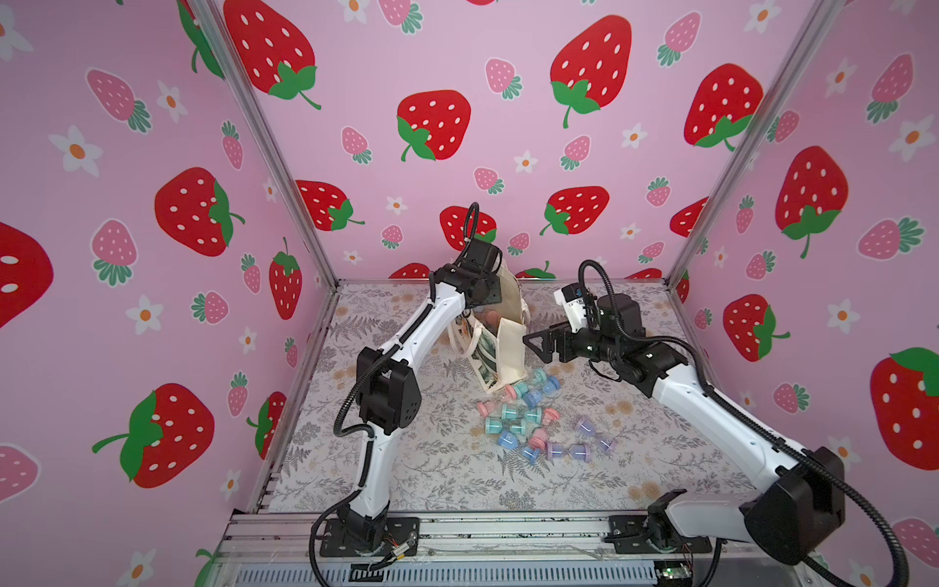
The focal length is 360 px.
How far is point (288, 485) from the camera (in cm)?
82.4
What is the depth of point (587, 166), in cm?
95.7
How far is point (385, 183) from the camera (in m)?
1.005
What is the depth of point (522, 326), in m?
0.812
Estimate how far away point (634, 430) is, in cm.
90.9
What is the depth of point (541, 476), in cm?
83.6
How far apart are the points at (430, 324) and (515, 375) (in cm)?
45.8
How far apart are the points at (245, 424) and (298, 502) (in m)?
0.218
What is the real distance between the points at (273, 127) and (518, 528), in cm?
110.0
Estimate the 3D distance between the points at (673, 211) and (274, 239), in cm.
115.8
